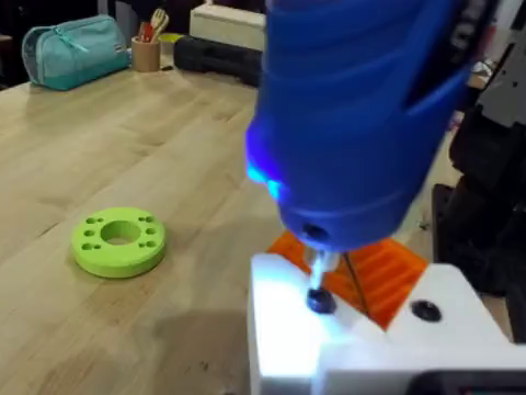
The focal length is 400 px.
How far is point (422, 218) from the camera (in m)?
0.51
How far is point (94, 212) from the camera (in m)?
0.45
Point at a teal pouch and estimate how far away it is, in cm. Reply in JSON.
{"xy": [75, 51], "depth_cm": 72.0}
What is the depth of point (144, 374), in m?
0.30
